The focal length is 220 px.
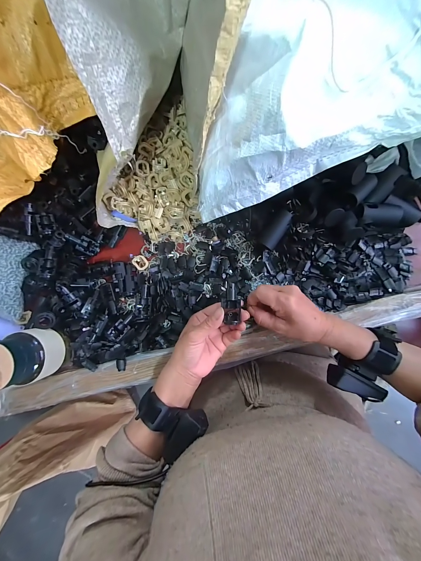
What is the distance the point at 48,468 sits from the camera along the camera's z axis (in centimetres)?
60.2

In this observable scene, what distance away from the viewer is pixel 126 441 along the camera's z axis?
0.923 feet

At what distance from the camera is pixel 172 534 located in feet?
0.59

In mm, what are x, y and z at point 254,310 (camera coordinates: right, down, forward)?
(60, 41, 299)

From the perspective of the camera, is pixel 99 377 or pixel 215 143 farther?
pixel 99 377

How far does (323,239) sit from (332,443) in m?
0.28

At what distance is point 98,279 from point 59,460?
0.63 metres

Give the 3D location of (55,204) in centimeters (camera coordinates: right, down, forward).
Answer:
(-25.7, -12.6, 36.1)

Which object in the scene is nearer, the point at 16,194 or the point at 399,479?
the point at 399,479

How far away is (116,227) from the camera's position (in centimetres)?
36.9

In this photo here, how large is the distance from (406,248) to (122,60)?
1.564 ft

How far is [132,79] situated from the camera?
235 mm

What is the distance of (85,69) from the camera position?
19.8 centimetres

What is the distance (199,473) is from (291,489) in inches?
3.27

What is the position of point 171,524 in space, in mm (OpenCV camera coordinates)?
(-33, 211, 188)

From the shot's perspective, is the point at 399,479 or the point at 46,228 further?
the point at 46,228

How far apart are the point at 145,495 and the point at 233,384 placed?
0.18m

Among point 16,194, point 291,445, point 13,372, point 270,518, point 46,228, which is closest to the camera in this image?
point 270,518

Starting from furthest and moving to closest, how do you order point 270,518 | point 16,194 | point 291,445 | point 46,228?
point 46,228 > point 16,194 > point 291,445 > point 270,518

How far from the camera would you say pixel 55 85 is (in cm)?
29.0

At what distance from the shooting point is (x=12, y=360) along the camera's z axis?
0.27m

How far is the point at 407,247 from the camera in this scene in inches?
14.48

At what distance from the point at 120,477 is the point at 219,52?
47.0 cm
